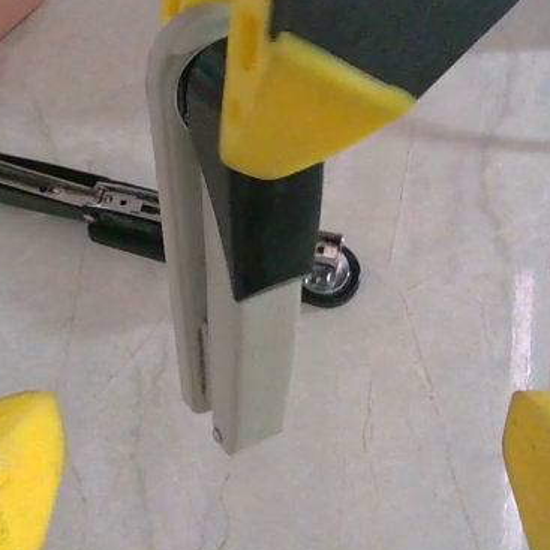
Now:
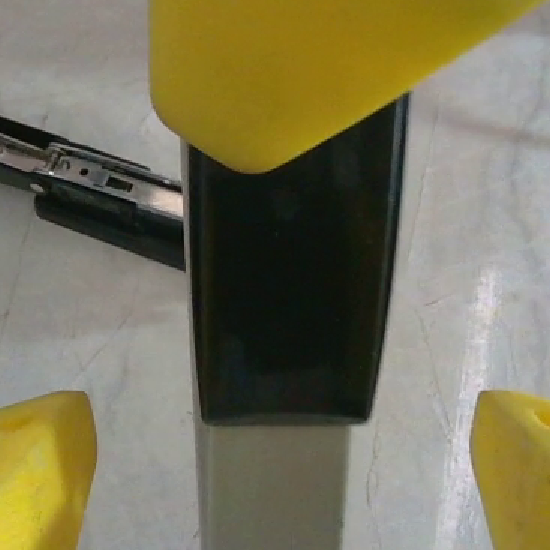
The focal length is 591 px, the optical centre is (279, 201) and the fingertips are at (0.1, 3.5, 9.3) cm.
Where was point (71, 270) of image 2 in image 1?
[119, 281]
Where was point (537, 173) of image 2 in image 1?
[504, 171]
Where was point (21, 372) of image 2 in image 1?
[86, 360]
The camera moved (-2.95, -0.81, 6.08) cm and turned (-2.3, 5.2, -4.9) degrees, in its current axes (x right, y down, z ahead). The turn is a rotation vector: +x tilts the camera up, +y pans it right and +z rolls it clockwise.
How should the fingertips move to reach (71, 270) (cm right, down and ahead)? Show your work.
Same point in image 1: (119, 281)
Lens distortion: small
Without the rotation = (119, 281) rotated by (2.3, -5.2, 4.9) degrees = (55, 242)
Shift in y = 242 − 270 = -28 px
Pixels from centre = 242 − 201 = 41 px
Depth = (focal length × move down − pixels from centre × move ahead) / shift = (591 × (-0.81) − 41 × 6.08) / (-28) = (-478.71 − 249.28) / (-28) = -727.99 / (-28) = 26.0 cm
Right of the camera = (x − centre x) × depth / focal length = (71 − 279) × 26.0 / 591 = -9.2 cm
Down from the camera = (y − centre y) × depth / focal length = (270 − 201) × 26.0 / 591 = 3.0 cm
From the fingertips = (right, down, depth) − fingertips = (-9.2, 3.0, 26.0) − (0.1, 3.5, 9.3) = (-9.3, -0.5, 16.7) cm
Between the fingers? no
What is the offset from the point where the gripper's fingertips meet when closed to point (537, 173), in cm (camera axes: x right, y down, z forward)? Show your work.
Same point in image 1: (504, 171)
Lens distortion: small
Without the rotation = (504, 171) rotated by (2.3, -5.2, 4.9) degrees = (448, 165)
Shift in x = 448 − 537 = -89 px
Pixels from centre = 448 − 279 = 169 px
Depth = (focal length × move right − pixels from centre × move ahead) / shift = (591 × (-2.95) − 169 × 6.08) / (-89) = (-1743.45 − 1027.52) / (-89) = -2770.97 / (-89) = 31.1 cm
Right of the camera = (x − centre x) × depth / focal length = (537 − 279) × 31.1 / 591 = 13.6 cm
Down from the camera = (y − centre y) × depth / focal length = (173 − 201) × 31.1 / 591 = -1.5 cm
From the fingertips = (right, down, depth) − fingertips = (13.6, -1.5, 31.1) − (0.1, 3.5, 9.3) = (13.5, -5.0, 21.8) cm
Between the fingers? no
